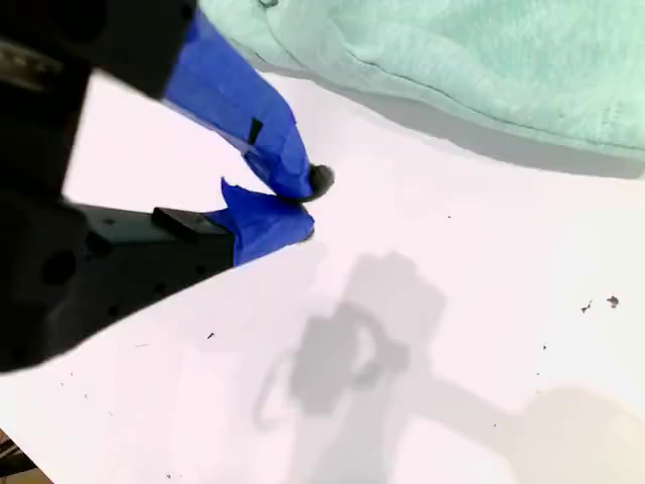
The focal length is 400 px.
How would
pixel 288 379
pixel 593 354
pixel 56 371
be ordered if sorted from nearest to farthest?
pixel 593 354 → pixel 288 379 → pixel 56 371

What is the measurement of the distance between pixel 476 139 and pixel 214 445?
0.653 ft

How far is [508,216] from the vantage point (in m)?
0.152

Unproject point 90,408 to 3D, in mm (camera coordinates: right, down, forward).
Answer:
(-157, 108, 261)

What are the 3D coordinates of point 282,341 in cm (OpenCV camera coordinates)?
(-2.1, 4.6, 19.6)

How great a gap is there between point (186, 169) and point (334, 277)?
106 mm

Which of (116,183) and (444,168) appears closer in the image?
(444,168)

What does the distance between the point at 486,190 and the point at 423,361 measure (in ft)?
0.243

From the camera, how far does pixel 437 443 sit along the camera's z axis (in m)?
0.160

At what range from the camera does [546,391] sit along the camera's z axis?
5.56 inches

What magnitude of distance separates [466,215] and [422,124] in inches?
1.68

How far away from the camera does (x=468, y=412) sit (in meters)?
0.155

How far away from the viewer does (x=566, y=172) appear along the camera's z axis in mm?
143

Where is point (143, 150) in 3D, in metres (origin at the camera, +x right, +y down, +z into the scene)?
(-0.111, -0.059, 0.242)

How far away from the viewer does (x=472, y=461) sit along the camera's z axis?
0.153m

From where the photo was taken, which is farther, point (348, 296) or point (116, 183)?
point (116, 183)

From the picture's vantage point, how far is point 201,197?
21.8 cm

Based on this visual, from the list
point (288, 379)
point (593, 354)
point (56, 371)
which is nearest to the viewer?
point (593, 354)

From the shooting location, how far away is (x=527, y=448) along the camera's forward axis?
143mm

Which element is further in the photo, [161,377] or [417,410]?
[161,377]

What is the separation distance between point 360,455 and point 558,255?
0.386 ft

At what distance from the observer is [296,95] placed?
0.198 m

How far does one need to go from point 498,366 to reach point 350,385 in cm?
6.5
